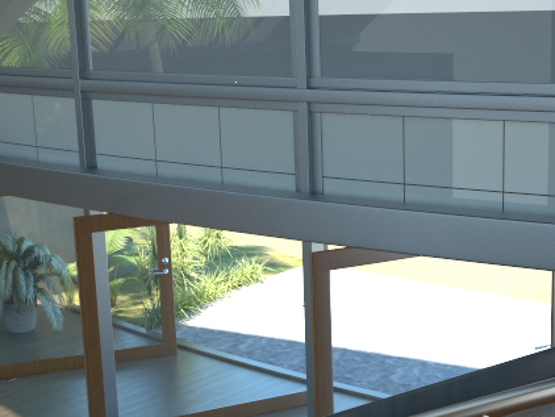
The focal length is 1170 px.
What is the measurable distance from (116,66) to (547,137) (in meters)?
3.96

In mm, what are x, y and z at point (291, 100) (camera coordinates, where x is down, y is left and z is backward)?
(-762, -103, -8387)

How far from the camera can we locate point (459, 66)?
24.7 ft

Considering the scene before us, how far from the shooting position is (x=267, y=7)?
849 centimetres

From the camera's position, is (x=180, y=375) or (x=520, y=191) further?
(x=180, y=375)

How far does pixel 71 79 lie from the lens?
10095 mm

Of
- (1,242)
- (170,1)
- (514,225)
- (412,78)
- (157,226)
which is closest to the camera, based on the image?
(514,225)

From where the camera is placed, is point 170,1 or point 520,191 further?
point 170,1

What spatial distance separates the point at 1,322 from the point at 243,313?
2.87m

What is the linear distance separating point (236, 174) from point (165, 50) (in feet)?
3.82

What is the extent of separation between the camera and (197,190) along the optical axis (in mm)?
8823

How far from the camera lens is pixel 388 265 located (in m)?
8.16

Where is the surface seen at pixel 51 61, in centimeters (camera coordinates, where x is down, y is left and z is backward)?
(-126, 194, -1039)

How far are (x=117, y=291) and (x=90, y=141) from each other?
4.38 ft

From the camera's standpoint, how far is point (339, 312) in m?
8.02

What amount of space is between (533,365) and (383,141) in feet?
20.4

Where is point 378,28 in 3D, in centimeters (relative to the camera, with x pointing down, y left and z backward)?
(-120, -68, -789)

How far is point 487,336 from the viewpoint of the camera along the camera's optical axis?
868 cm

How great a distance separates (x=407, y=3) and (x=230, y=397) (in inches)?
166

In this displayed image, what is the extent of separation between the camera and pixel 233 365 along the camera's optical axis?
10.3m

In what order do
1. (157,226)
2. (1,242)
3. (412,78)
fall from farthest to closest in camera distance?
1. (1,242)
2. (157,226)
3. (412,78)

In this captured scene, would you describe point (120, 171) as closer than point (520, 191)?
No

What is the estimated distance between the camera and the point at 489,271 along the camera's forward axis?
860 centimetres
